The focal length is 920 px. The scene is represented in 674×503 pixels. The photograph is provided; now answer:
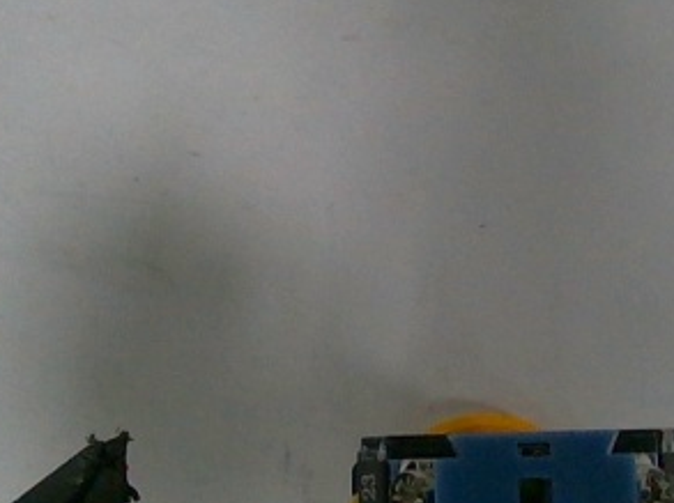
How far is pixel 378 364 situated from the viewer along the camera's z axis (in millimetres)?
170

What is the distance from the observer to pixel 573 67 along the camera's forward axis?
0.18 m

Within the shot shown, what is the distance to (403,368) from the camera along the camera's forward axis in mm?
169

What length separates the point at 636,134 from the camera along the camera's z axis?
178mm

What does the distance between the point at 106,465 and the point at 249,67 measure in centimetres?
10.9

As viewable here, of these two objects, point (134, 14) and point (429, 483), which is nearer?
point (429, 483)

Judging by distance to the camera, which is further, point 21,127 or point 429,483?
point 21,127

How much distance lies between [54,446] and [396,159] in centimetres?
8.3

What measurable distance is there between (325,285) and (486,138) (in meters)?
0.04

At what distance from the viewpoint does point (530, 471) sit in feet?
0.30

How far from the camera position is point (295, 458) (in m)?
0.17

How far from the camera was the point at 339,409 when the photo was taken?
168 millimetres

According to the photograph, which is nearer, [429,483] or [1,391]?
[429,483]

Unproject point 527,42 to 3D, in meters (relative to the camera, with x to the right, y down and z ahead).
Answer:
(0.039, -0.043, 0.184)

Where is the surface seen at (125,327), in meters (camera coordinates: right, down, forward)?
(-0.039, 0.014, 0.176)

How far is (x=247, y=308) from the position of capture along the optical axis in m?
0.17

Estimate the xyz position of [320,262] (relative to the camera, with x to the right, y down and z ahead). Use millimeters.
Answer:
(-3, 2, 176)

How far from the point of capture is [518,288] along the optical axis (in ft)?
0.56

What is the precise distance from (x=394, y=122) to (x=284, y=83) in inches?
0.94

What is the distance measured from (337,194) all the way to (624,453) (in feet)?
0.32

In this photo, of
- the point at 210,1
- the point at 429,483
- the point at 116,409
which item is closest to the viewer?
the point at 429,483

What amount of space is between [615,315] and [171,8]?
109 millimetres

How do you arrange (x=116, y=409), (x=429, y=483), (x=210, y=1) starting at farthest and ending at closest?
(x=210, y=1)
(x=116, y=409)
(x=429, y=483)
